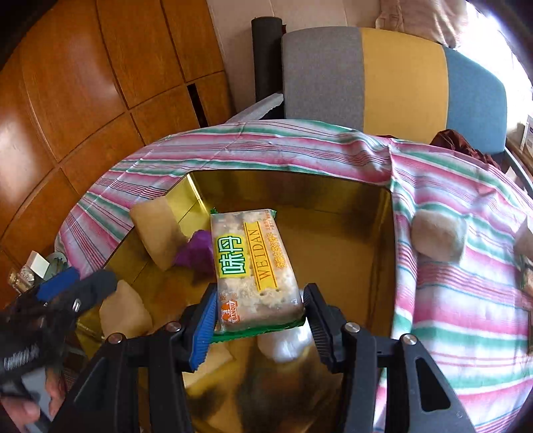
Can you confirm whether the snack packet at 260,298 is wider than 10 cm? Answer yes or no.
no
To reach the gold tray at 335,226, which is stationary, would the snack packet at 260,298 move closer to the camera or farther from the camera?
farther
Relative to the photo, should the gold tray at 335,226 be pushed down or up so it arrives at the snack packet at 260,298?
down
